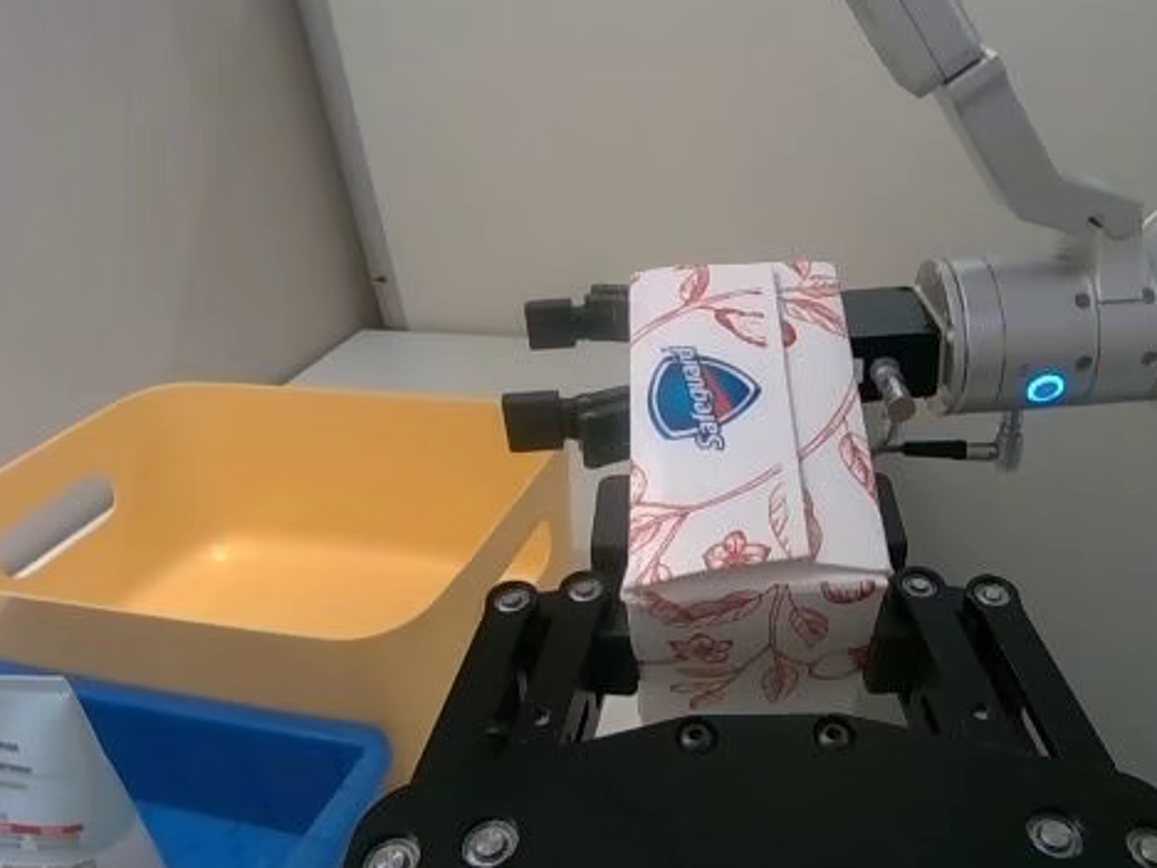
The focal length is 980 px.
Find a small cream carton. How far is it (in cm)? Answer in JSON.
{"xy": [755, 537], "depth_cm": 14.4}
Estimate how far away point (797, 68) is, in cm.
75.5
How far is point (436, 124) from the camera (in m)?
0.86
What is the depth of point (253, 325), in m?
0.83
